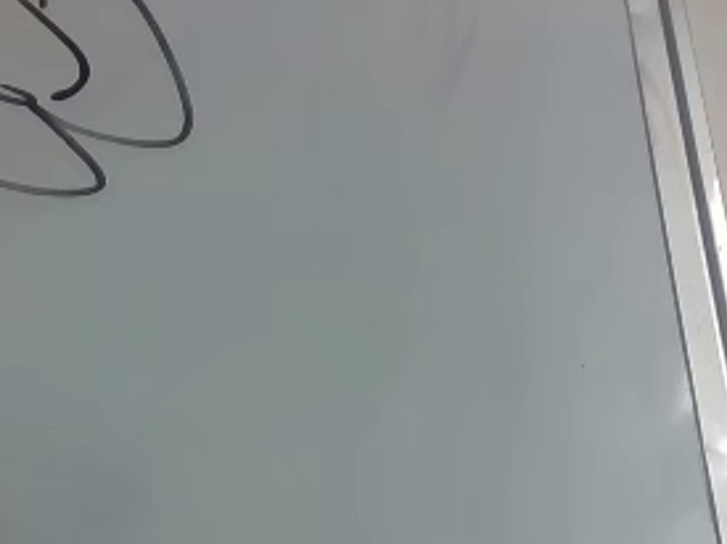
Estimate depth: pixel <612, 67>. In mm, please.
559 mm
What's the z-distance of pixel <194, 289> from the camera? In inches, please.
19.0 in
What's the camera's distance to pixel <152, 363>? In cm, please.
46.3 cm
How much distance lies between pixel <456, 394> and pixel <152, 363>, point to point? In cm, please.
8.8 cm
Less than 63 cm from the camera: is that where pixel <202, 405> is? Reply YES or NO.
YES
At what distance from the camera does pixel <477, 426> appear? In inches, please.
17.9 in
